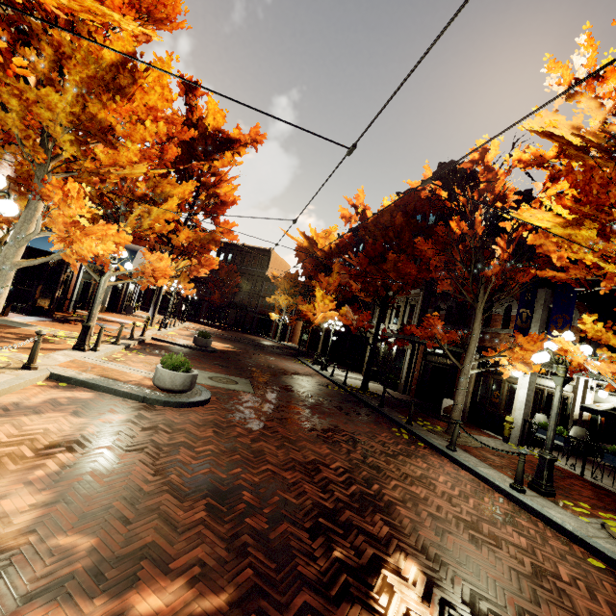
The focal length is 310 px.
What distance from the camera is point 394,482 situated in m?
5.87

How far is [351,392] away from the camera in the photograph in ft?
47.2

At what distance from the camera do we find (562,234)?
21.8 feet

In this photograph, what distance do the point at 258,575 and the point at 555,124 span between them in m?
9.73

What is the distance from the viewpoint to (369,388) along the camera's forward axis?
16.9 m

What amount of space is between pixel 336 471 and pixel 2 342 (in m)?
9.72

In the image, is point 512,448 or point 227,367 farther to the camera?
point 227,367

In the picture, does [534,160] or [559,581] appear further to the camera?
[534,160]

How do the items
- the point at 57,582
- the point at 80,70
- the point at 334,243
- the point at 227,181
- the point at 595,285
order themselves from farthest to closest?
the point at 334,243 > the point at 227,181 > the point at 595,285 > the point at 80,70 > the point at 57,582

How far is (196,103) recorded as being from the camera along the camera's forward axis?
19625 mm

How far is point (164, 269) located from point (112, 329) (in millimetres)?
6084

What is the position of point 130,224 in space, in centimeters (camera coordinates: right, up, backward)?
(-681, 319, -1181)

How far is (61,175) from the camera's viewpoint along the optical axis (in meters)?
7.15

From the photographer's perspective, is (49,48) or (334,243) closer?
(49,48)

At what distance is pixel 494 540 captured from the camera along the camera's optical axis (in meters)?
4.68

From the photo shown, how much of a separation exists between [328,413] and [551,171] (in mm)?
8378

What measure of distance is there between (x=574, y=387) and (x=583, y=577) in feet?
35.2

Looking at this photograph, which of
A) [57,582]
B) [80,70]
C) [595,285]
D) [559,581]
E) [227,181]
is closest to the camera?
[57,582]

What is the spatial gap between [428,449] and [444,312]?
1010 centimetres

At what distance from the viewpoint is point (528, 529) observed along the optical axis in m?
5.29

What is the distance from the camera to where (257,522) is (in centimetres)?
376

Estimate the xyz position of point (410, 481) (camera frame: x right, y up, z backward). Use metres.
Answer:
(2.03, -3.45, -6.11)

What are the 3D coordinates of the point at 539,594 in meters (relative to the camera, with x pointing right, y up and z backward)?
(2.78, -3.44, -3.70)
